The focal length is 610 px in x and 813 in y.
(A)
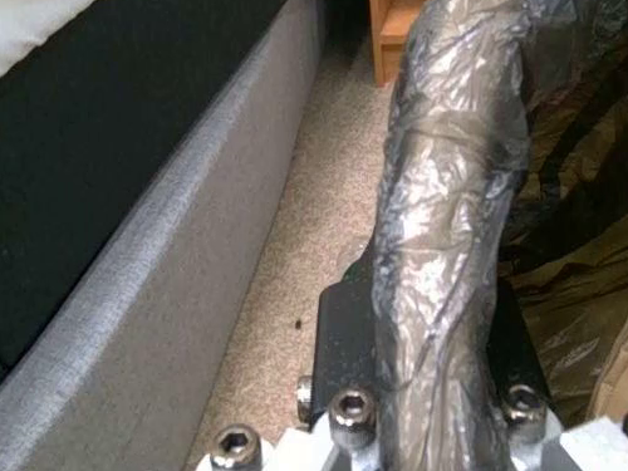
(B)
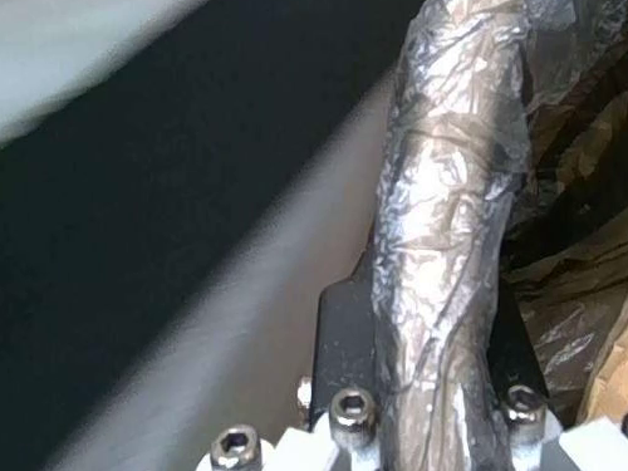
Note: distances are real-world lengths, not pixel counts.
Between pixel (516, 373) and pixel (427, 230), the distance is 0.027 m.
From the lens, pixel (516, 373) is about 0.108 m away.
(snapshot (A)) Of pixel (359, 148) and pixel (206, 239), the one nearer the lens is pixel (206, 239).
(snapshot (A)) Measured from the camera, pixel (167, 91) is 0.525 m away.
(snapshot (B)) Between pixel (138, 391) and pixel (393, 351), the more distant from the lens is pixel (138, 391).
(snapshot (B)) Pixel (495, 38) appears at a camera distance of 0.105 m.
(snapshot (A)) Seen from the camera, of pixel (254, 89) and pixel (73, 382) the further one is pixel (254, 89).
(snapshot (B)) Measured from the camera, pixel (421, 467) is 0.092 m away.
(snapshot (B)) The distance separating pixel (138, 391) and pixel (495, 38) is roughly 0.185 m.
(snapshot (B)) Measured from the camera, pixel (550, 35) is 0.113 m away.
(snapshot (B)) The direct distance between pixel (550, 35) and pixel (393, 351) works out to 0.055 m.
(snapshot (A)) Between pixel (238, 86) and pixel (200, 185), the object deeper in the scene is pixel (238, 86).
